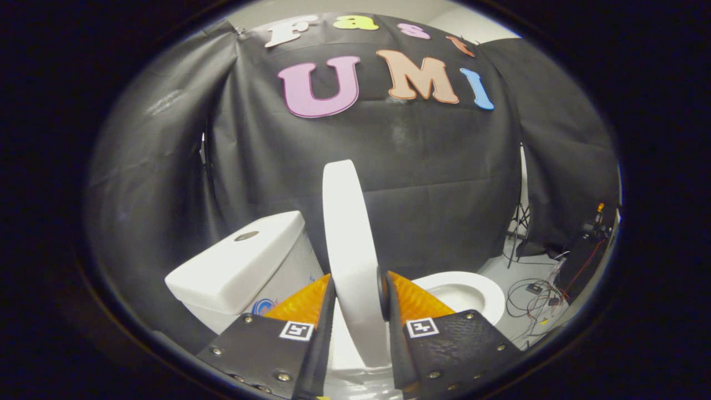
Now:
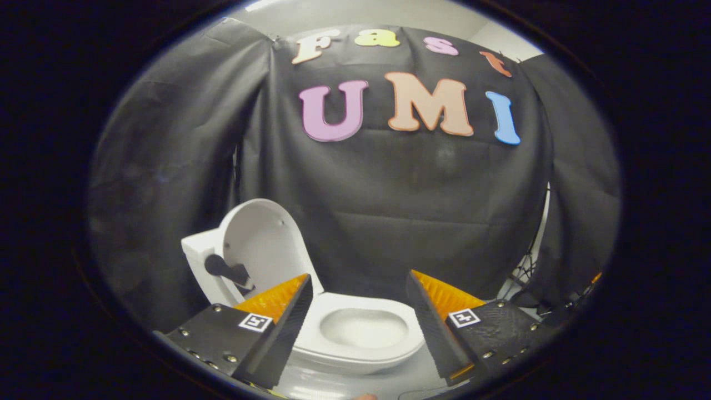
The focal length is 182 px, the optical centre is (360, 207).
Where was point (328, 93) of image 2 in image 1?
[314, 69]
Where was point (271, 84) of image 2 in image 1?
[239, 71]
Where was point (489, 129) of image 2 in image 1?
[468, 98]
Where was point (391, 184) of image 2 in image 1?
[399, 152]
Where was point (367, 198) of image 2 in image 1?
[378, 171]
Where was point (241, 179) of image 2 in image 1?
[217, 172]
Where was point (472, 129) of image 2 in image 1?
[457, 97]
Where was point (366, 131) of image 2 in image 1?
[363, 103]
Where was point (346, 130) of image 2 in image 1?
[342, 102]
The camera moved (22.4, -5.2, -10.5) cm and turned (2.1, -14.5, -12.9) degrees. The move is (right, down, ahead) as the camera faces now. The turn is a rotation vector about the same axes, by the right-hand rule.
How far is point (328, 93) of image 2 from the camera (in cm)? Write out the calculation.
In image 1: (314, 69)
Lens distortion: too large to triangulate
Depth by eye ≈ 63.2 cm
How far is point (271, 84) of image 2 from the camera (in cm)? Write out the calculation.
In image 1: (239, 71)
Lens distortion: too large to triangulate
Depth by eye ≈ 65.4 cm
